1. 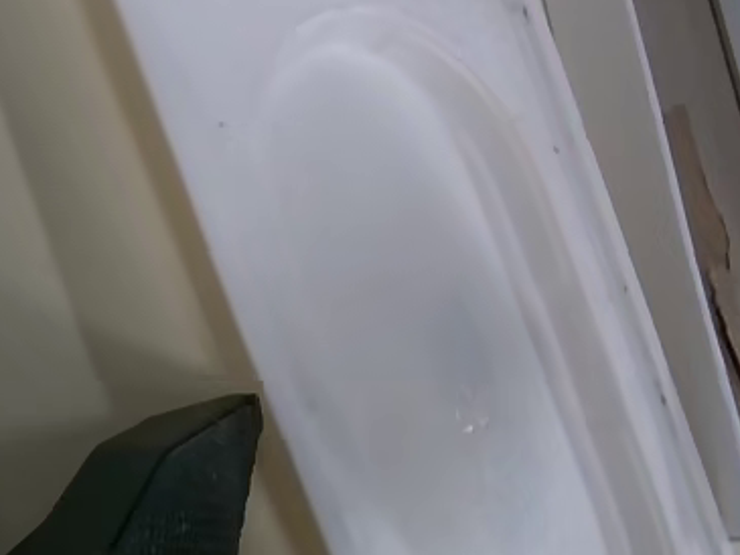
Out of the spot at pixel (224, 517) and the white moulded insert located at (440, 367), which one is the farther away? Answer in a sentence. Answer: Ranking the spot at pixel (224, 517) and the white moulded insert located at (440, 367) by depth, the farther comes out as the white moulded insert located at (440, 367).
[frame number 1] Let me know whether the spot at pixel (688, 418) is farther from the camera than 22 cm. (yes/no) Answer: no
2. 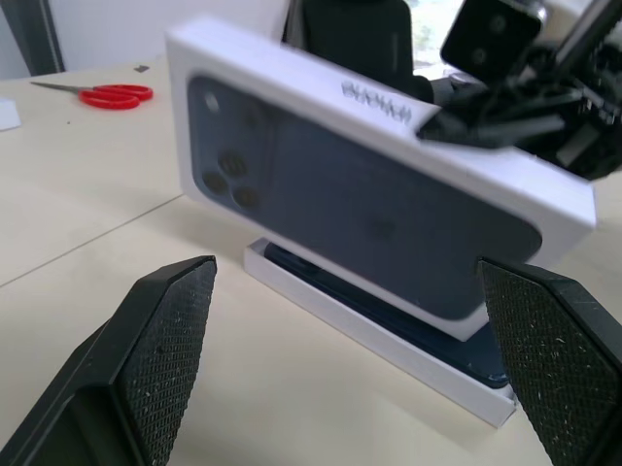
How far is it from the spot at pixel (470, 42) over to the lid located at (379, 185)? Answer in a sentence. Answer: The actual distance between the spot at pixel (470, 42) and the lid located at (379, 185) is close to 10.0 cm.
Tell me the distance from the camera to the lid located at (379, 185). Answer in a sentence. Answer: Seen from the camera, the lid located at (379, 185) lies at a depth of 15.5 cm.
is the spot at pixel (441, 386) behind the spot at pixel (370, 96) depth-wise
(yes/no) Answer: yes
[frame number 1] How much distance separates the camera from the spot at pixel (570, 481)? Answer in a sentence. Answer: Measured from the camera, the spot at pixel (570, 481) is 13.5 cm away.
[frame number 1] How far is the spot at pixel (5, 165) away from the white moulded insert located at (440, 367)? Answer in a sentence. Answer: The 3D distance between the spot at pixel (5, 165) and the white moulded insert located at (440, 367) comes to 6.5 cm.
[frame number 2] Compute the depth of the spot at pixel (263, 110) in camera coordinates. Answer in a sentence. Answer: The camera is separated from the spot at pixel (263, 110) by 16.0 cm.
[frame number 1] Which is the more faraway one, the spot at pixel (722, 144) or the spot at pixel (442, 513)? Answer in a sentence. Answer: Comparing how far the spot at pixel (722, 144) and the spot at pixel (442, 513) are from the camera, the farther is the spot at pixel (722, 144).
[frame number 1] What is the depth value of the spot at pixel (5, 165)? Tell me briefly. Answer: The depth of the spot at pixel (5, 165) is 9.8 cm.
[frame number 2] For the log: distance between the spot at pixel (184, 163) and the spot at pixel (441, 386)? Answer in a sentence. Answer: Going straight from the spot at pixel (184, 163) to the spot at pixel (441, 386) covers 18.3 cm.
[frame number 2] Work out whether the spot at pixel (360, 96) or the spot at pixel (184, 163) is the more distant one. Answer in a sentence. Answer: Comparing the spot at pixel (184, 163) and the spot at pixel (360, 96), the more distant object is the spot at pixel (184, 163).
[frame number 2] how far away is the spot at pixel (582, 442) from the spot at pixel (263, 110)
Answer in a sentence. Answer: The distance from the spot at pixel (263, 110) to the spot at pixel (582, 442) is 14.6 cm.
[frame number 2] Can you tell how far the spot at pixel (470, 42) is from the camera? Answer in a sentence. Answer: From the lens, the spot at pixel (470, 42) is about 19.0 cm away.
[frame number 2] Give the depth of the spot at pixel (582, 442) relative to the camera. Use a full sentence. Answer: The camera's distance to the spot at pixel (582, 442) comes out to 6.1 cm.
